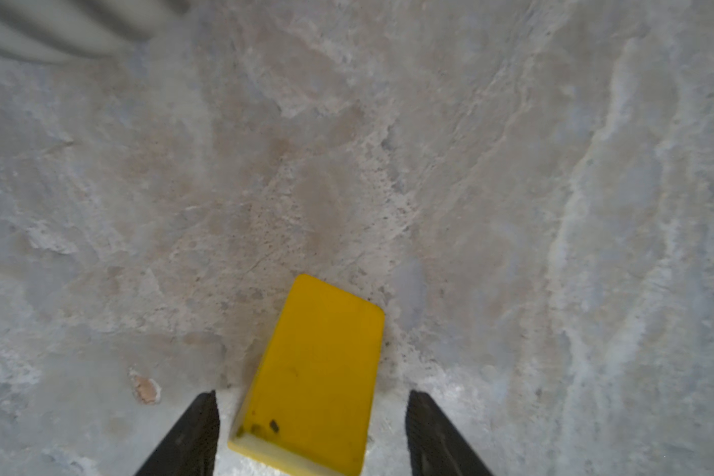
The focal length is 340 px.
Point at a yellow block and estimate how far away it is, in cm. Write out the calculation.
Pixel: (302, 417)
Edge pixels: (262, 359), (371, 405)
Size in pixels = √((371 - 262)² + (405 - 359)²) = 118 px
Actual size ≈ 3.0 cm
Distance from the camera = focal length × actual size / size in pixels = 340 × 3.0 / 118 = 8.6 cm
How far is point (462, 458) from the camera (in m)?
0.068
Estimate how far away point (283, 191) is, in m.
0.102
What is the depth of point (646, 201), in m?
0.101
